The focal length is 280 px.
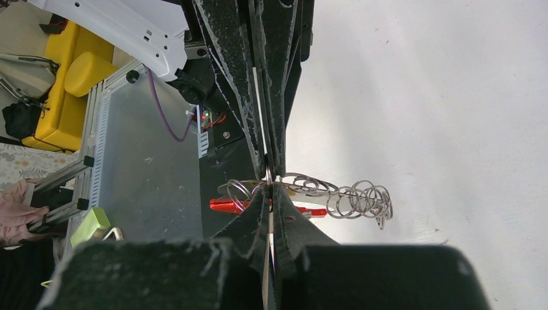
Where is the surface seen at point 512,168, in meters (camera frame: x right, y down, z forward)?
(0.283, 0.014, 0.328)

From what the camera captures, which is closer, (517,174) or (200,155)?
(517,174)

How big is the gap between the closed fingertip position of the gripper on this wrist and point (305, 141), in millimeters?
333

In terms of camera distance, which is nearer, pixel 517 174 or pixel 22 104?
pixel 517 174

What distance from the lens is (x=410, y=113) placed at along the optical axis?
408mm

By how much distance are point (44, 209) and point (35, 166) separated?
5.860 ft

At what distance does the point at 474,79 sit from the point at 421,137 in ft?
0.343

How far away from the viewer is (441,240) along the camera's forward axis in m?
0.339

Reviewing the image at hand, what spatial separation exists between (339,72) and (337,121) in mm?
96

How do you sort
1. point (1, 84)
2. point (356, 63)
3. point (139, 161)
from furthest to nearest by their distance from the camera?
point (1, 84) → point (139, 161) → point (356, 63)

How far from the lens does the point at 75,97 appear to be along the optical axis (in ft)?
7.663

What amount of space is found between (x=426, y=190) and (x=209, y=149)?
401 mm

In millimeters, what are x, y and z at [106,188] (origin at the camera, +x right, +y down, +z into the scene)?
(-435, 80, 716)

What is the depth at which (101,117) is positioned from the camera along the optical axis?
2.789 ft

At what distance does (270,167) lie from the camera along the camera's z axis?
13.8 cm

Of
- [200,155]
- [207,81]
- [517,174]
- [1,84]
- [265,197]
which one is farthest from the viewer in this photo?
[1,84]

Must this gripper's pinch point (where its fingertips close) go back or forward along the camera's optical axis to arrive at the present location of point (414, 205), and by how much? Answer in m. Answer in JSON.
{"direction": "forward", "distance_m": 0.216}

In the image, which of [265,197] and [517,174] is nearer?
[265,197]

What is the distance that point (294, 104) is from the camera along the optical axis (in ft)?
1.675

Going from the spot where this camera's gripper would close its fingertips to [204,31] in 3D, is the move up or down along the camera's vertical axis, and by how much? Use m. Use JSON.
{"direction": "up", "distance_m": 0.079}

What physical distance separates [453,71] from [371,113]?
0.126m

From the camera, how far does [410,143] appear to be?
39.4cm

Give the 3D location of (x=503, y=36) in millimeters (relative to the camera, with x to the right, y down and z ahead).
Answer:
(315, -167, 380)

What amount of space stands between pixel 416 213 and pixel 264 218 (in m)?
0.328

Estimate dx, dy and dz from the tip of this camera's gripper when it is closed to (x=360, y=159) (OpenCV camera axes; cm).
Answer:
(13.1, -1.5, 27.1)

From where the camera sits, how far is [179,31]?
46.8 centimetres

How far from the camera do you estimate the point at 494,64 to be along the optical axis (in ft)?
1.230
